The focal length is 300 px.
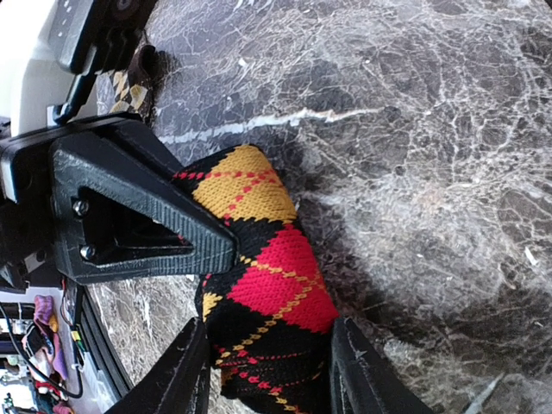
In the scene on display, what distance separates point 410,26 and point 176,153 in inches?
5.98

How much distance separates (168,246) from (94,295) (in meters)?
0.244

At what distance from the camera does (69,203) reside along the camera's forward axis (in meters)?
0.096

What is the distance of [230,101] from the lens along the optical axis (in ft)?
0.502

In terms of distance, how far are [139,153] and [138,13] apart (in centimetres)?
6.0

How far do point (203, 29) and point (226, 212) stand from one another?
6.39 inches

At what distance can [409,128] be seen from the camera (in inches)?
3.47

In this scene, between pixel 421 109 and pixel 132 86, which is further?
pixel 132 86

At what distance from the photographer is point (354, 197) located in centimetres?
9.9

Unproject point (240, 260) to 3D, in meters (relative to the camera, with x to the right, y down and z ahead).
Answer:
(-0.009, 0.018, 0.097)

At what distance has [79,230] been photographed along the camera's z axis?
0.333 ft

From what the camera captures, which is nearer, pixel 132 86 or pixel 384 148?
pixel 384 148

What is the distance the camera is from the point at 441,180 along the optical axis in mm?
80

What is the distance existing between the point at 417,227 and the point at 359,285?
0.090ft

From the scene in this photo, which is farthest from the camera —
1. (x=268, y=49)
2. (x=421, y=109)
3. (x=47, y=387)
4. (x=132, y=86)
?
(x=47, y=387)

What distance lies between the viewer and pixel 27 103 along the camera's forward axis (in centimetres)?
9.2

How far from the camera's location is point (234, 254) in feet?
0.326

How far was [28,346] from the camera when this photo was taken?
409mm

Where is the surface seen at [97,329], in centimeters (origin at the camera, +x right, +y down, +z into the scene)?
(-18.8, 13.7, 27.1)

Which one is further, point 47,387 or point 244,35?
point 47,387

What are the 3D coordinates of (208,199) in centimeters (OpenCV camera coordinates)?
(-2.1, -0.2, 10.2)

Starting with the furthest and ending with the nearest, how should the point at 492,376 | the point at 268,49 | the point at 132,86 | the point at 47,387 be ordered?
1. the point at 47,387
2. the point at 132,86
3. the point at 268,49
4. the point at 492,376

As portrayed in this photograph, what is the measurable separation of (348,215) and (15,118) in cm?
14.2
